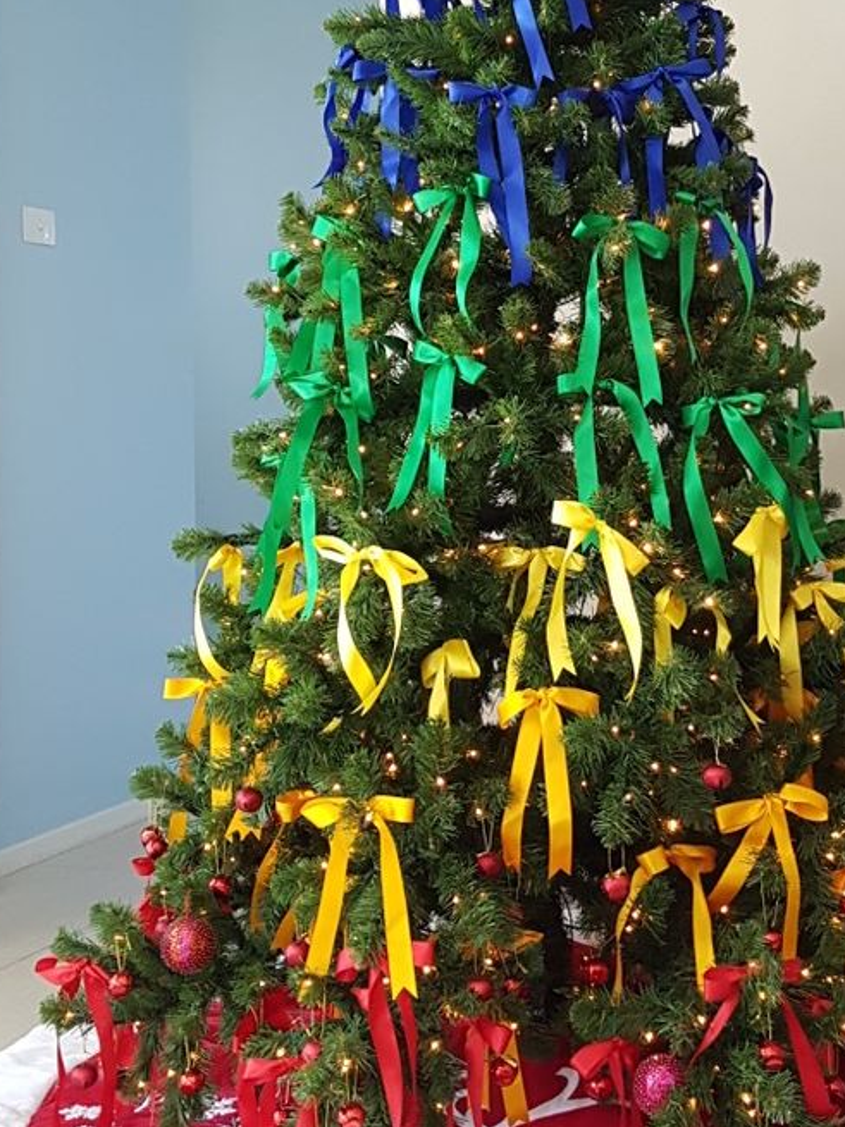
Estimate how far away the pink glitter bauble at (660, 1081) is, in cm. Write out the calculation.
Edge pixels: (655, 1053), (655, 1115)
Physical size ≈ 6.7 cm
Apparent size = 1115 − 1053 = 62 px
Focal length ≈ 1750 px
Distance from the camera = focal length × physical size ÷ apparent size = 1750 × 6.7 ÷ 62 = 189.1 cm
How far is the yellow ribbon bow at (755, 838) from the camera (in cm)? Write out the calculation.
Edge pixels: (821, 794), (783, 960)
Physical size ≈ 18.9 cm
Apparent size = √((821 − 783)² + (960 − 794)²) = 170 px
Distance from the camera = focal length × physical size ÷ apparent size = 1750 × 18.9 ÷ 170 = 194.6 cm
